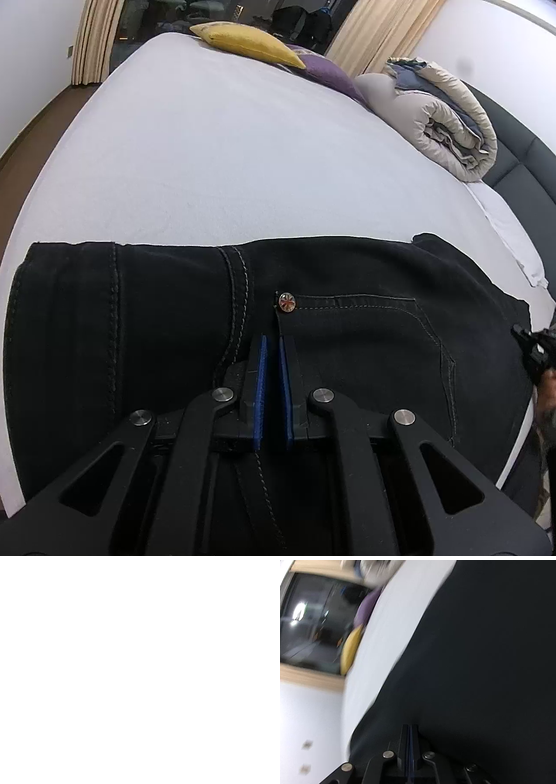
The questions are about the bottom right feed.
Question: I need to know which of the spot at pixel (425,723) and the dark jeans located at (499,672) is farther from the camera.
Answer: spot at pixel (425,723)

Question: Give me the direct distance from the dark jeans located at (499,672) to the spot at pixel (343,639). Use mm.
Answer: 3326

Question: Give the depth of the spot at pixel (362,708) relative to the camera. Use mm.
Answer: 354

Question: Which object lies further away from the lens, the spot at pixel (467,750) or the spot at pixel (389,609)?
Answer: spot at pixel (389,609)

